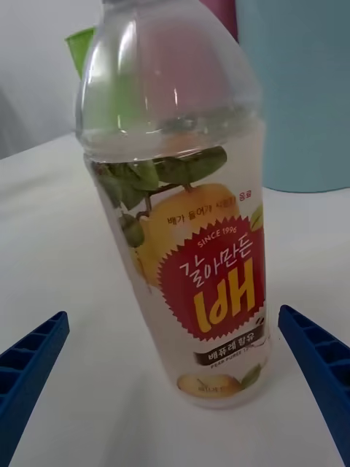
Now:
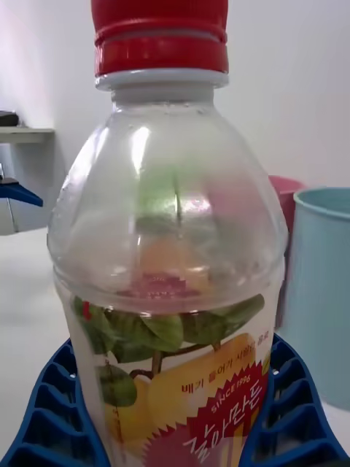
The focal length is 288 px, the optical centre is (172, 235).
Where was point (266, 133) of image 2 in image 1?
out of view
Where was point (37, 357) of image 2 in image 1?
[13, 237]
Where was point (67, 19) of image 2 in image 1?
out of view
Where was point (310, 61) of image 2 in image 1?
out of view
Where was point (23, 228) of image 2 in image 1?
out of view
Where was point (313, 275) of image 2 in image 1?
[261, 51]
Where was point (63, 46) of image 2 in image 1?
out of view
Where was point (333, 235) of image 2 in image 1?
out of view
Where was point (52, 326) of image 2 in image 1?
[24, 215]
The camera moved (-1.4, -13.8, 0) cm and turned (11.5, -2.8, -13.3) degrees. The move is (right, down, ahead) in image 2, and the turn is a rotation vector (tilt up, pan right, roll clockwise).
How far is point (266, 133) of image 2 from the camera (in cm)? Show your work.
Match in image 1: out of view, so can't triangulate
Depth ≈ 54.0 cm
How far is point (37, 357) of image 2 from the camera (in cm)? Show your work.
Match in image 1: (13, 237)
Lens distortion: small
Without the rotation = (13, 237) rotated by (-11.5, 2.8, 13.3) degrees = (27, 259)
Disparity in y = 259 - 357 = -98 px
Pixels from centre = 259 - 235 = 24 px
Depth = (focal length · move down - pixels from centre · move ahead) / disparity = (288 · (-13.8) - 24 · 0) / (-98) = (-3974.4 - 0) / (-98) = -3974.4 / (-98) = 40.6 cm
